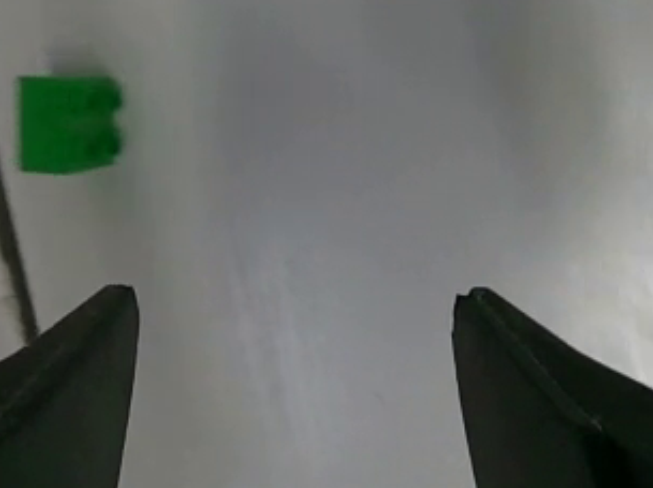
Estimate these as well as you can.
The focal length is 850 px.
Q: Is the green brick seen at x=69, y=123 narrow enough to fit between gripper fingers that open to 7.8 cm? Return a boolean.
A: True
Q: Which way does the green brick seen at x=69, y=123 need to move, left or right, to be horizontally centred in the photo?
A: Right
